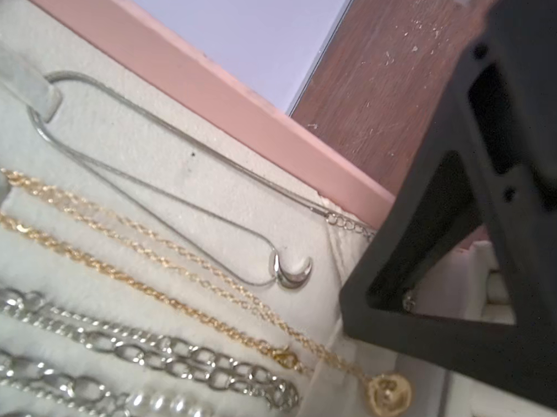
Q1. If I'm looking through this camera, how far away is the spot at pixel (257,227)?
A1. 0.130 m

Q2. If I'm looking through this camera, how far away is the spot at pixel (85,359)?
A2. 0.100 m

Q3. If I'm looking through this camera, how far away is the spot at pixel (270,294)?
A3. 0.127 m

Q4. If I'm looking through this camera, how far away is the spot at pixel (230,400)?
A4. 0.112 m

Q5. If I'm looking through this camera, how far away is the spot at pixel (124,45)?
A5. 0.117 m

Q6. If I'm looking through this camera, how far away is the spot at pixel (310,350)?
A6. 0.127 m

